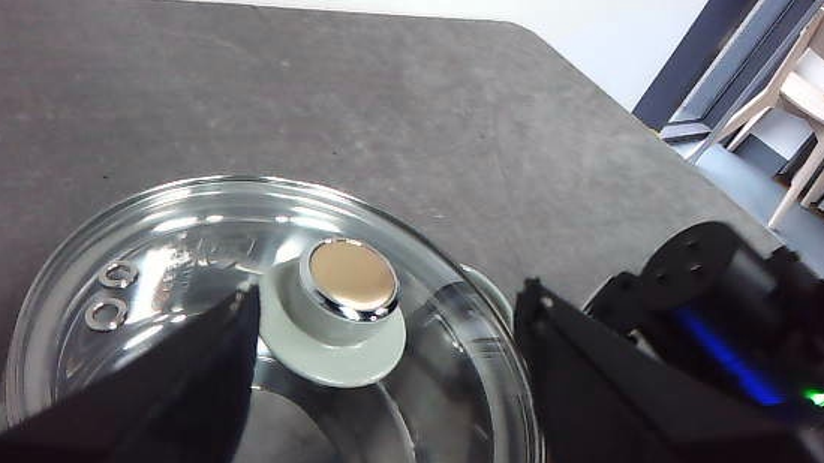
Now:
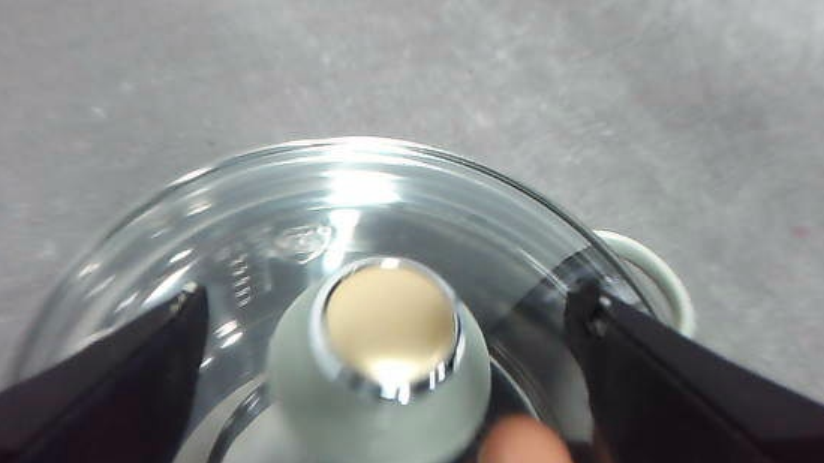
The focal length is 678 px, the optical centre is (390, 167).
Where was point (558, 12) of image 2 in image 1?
[403, 120]
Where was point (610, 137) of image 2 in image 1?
[441, 219]
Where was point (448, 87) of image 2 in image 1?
[317, 163]
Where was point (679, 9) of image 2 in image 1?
[491, 134]
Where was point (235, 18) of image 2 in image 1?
[129, 76]
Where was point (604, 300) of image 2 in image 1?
on the gripper
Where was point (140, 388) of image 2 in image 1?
on the gripper
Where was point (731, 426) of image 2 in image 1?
on the gripper
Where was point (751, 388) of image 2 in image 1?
on the gripper
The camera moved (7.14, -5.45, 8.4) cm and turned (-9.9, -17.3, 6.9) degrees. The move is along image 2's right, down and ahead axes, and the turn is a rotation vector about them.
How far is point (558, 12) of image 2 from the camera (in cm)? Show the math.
Match in image 1: (403, 120)
Lens distortion: small
Without the rotation = (403, 120) rotated by (9.9, 17.3, -6.9) degrees = (605, -21)
Parallax in x = 605 − 558 = 47 px
Pixels from centre = 605 − 390 = 215 px
Depth = (focal length × move right − pixels from centre × move ahead) ÷ parallax = (678 × 7.14 − 215 × 8.4) ÷ 47 = (4840.92 − 1806) ÷ 47 = 3034.92 ÷ 47 = 64.6 cm
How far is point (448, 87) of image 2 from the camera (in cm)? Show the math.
Match in image 1: (317, 163)
Lens distortion: small
Without the rotation = (317, 163) rotated by (9.9, 17.3, -6.9) degrees = (517, 40)
Parallax in x = 517 − 448 = 69 px
Pixels from centre = 517 − 390 = 127 px
Depth = (focal length × move right − pixels from centre × move ahead) ÷ parallax = (678 × 7.14 − 127 × 8.4) ÷ 69 = (4840.92 − 1066.8) ÷ 69 = 3774.12 ÷ 69 = 54.7 cm
